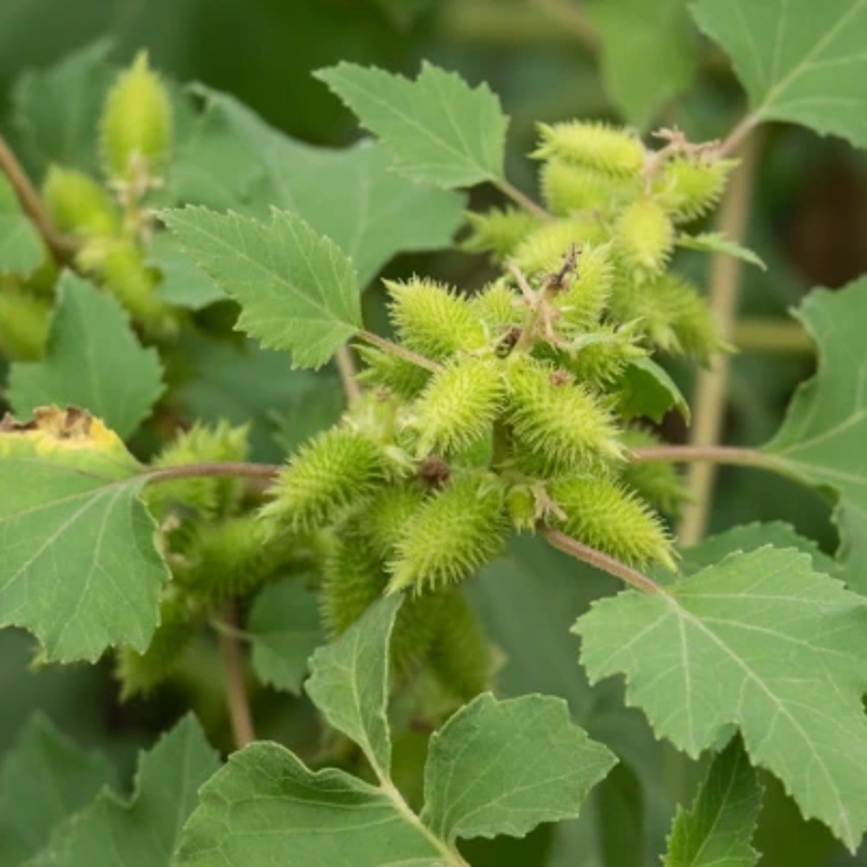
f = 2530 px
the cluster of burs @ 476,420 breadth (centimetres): 6
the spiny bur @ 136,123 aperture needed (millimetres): 13
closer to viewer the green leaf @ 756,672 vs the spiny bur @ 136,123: green leaf
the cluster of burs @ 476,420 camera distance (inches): 15
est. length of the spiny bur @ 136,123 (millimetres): 23
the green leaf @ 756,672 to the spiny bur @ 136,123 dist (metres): 0.17
